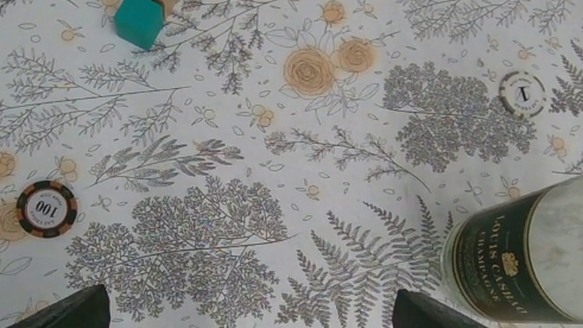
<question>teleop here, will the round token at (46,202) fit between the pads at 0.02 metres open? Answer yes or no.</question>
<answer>No</answer>
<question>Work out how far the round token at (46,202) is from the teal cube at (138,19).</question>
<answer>Approximately 0.140 metres</answer>
